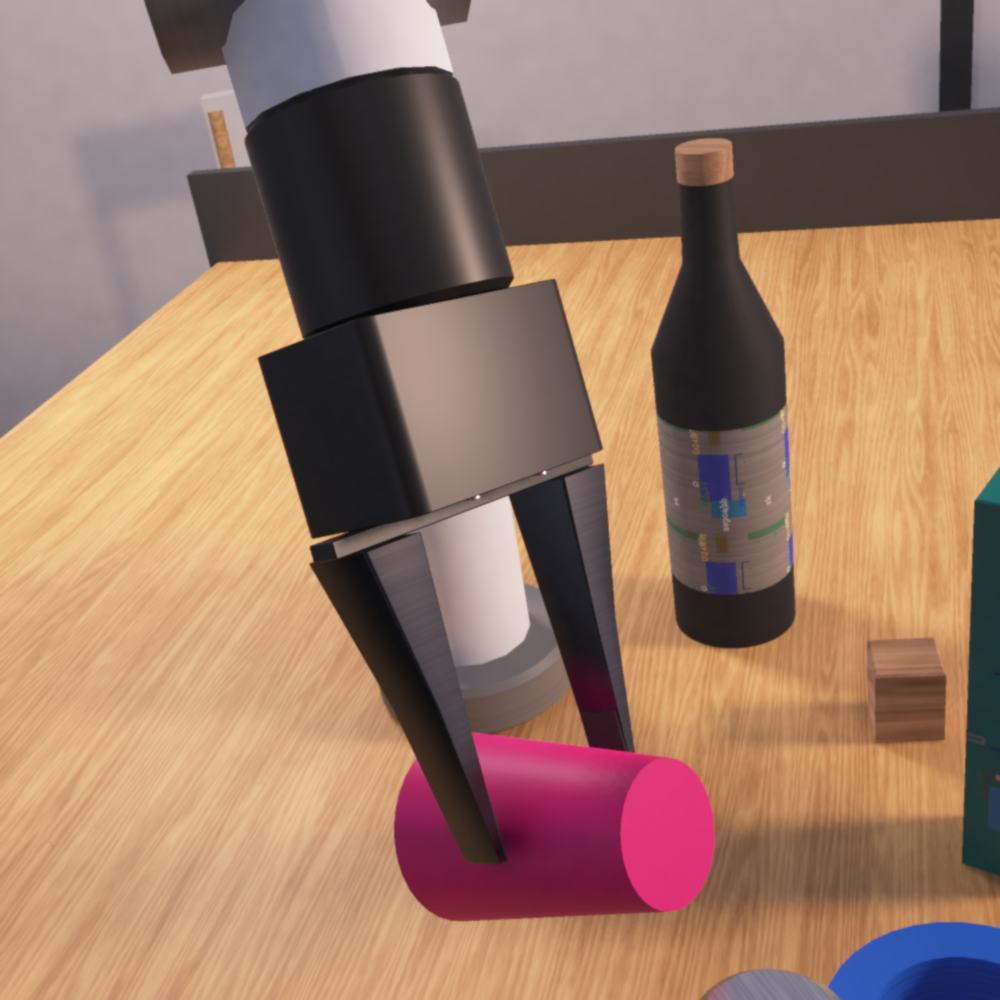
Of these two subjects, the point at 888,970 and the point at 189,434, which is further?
the point at 189,434

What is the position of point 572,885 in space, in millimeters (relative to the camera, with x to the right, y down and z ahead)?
(24, 125, 429)

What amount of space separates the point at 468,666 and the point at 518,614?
0.043m

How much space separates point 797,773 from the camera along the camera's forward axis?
2.323 ft

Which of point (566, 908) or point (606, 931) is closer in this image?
point (566, 908)

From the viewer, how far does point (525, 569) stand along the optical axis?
3.047 ft

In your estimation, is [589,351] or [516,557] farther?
[589,351]

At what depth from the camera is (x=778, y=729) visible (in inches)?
29.20

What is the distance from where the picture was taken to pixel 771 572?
79.2cm

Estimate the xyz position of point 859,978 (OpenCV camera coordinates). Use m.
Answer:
(0.144, 0.192, 0.529)

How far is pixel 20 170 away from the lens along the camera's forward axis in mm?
2973

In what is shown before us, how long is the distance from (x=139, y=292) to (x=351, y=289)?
2888mm

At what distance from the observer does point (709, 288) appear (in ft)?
2.363

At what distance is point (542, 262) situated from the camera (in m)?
1.503

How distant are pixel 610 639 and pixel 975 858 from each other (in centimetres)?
26.7

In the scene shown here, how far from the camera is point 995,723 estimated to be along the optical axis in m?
0.586

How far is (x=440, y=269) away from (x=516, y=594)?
1.264 ft

